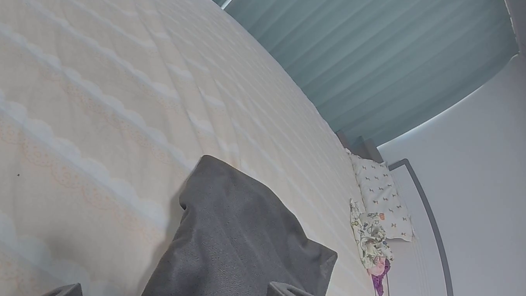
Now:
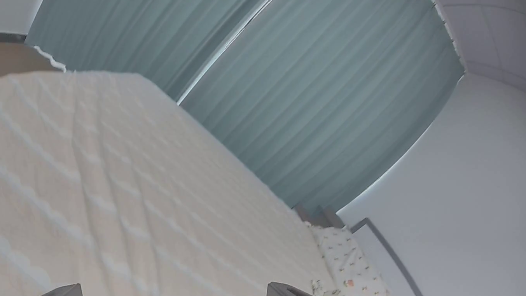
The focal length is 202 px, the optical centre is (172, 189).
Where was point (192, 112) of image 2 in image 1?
[237, 19]
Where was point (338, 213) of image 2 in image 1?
[378, 148]
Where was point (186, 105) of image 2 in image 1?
[231, 11]
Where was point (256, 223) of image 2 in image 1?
[306, 131]
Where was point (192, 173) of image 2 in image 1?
[248, 70]
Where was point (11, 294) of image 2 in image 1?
[109, 132]
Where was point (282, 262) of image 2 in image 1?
[327, 172]
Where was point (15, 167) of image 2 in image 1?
[92, 32]
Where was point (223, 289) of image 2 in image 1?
[284, 173]
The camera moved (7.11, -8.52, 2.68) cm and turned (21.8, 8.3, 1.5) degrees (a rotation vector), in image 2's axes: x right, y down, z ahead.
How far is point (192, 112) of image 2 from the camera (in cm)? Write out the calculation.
Match in image 1: (237, 19)
Lens distortion: too large to triangulate
Depth ≈ 150.6 cm
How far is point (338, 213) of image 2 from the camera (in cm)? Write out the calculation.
Match in image 1: (378, 148)
Lens distortion: too large to triangulate
Depth ≈ 162.3 cm
